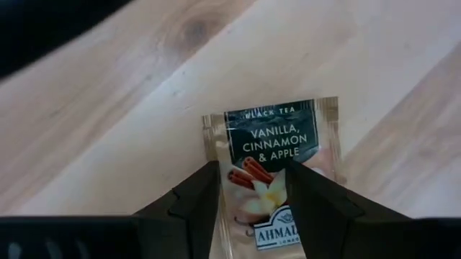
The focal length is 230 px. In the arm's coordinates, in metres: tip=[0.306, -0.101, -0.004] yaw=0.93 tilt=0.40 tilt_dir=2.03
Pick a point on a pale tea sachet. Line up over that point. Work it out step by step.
Pale tea sachet: pixel (277, 144)
Spot straight below the gripper: (253, 172)
Gap right in the image ≈ 0.010 m
Gap up in the image ≈ 0.013 m
Image right, in the arm's axes = (cos(yaw), sin(yaw)) = (cos(0.93), sin(0.93)) = (0.598, 0.802)
Image up, in the arm's axes = (-sin(yaw), cos(yaw)) = (-0.802, 0.598)
Move = gap right × image right + gap up × image up = 0.010 × (0.598, 0.802) + 0.013 × (-0.802, 0.598) = (-0.004, 0.016) m
New position = tip + move = (0.306, -0.101) + (-0.004, 0.016) = (0.302, -0.085) m
Length of the move = √((-0.004)² + 0.016²) = 0.016 m
Lined up before moving (within 0.02 m)? 0.016 < 0.02, so yes
